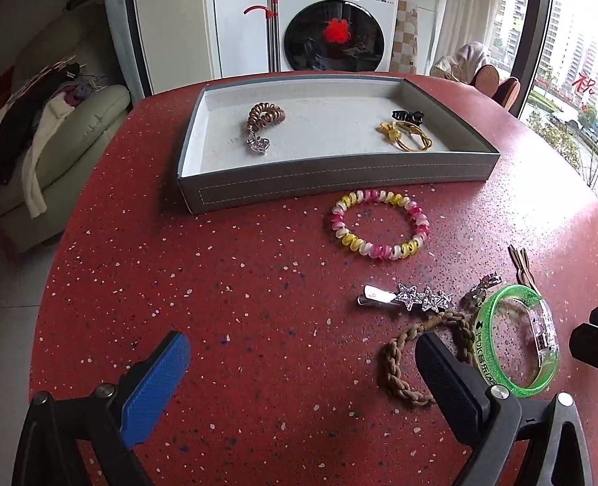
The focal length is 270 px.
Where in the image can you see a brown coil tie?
(265, 115)

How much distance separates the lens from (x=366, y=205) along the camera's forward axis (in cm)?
20.0

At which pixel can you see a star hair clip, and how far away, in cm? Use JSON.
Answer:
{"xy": [412, 297], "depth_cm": 14.1}

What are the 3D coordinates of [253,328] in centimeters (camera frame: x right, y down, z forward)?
(-2.5, 4.7, 14.1)

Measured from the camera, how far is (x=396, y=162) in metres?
0.192

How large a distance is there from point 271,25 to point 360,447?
120.2cm

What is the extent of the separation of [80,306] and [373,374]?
0.665 feet

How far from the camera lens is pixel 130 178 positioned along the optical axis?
23.7 cm

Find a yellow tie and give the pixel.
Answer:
(406,137)

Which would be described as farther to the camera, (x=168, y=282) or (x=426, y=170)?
(x=426, y=170)

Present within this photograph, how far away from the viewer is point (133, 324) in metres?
0.141

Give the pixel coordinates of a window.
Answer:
(596, 110)

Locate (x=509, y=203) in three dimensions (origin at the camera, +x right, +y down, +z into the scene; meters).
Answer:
(0.214, -0.044, 0.212)

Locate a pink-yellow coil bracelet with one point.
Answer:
(380,225)

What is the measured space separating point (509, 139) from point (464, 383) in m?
0.440

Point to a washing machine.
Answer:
(333,22)

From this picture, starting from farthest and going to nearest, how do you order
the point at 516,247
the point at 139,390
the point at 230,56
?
the point at 230,56 > the point at 516,247 > the point at 139,390

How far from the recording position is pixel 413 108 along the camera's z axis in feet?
1.070

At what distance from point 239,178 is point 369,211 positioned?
97mm

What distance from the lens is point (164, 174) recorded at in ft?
0.772

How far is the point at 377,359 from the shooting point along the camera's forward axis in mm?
128

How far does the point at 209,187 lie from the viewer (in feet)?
0.581

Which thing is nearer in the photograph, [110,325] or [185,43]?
[110,325]
